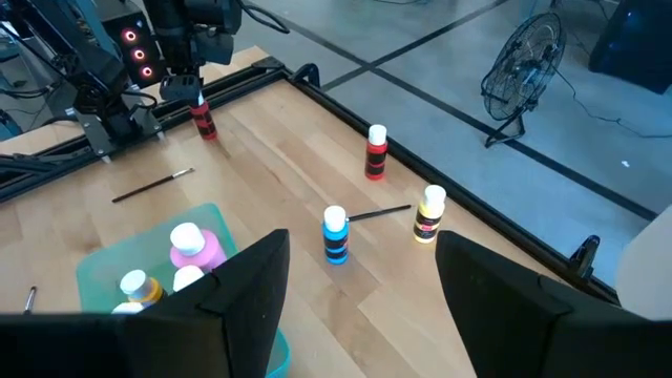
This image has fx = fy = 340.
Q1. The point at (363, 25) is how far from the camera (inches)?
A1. 113.1 inches

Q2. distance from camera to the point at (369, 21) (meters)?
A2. 2.932 meters

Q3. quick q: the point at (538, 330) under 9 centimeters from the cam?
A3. yes

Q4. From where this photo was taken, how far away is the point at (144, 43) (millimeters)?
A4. 605 millimeters

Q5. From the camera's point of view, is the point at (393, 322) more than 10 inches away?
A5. yes

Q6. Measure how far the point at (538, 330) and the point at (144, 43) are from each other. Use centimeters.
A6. 71.8 centimeters

